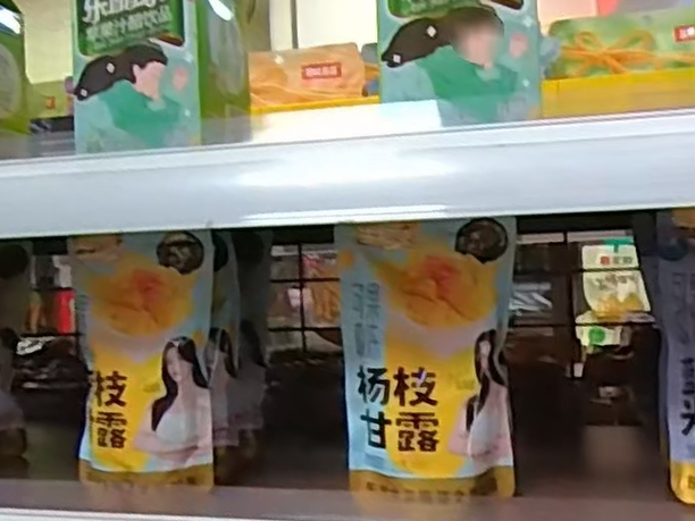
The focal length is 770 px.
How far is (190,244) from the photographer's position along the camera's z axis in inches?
15.80

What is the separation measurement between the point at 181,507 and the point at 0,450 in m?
0.148

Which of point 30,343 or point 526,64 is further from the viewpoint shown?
point 30,343

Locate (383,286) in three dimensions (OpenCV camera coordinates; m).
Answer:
(0.017, 0.013, 0.377)

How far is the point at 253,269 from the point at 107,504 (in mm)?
155

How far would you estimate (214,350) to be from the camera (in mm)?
436

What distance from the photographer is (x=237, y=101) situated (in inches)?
16.32

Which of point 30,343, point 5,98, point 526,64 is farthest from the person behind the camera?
point 30,343

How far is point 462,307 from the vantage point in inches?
14.93

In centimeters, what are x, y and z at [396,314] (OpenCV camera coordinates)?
(2.4, 2.6, 37.4)

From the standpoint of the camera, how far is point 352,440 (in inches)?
15.01

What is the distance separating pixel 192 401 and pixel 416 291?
0.429 ft

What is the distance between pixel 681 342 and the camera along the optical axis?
0.382m

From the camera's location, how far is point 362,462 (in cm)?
38.3

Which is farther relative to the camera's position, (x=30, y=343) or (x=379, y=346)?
(x=30, y=343)

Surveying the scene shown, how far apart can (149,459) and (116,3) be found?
23.2 cm

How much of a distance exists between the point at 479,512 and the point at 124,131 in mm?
253

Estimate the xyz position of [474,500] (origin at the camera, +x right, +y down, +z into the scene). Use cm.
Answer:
(5.9, 11.2, 36.7)

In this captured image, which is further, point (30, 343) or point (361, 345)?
point (30, 343)

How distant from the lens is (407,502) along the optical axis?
1.201 ft

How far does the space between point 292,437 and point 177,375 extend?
15.8 cm

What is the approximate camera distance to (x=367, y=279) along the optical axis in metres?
0.380

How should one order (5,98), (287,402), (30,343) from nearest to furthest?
(5,98) → (287,402) → (30,343)
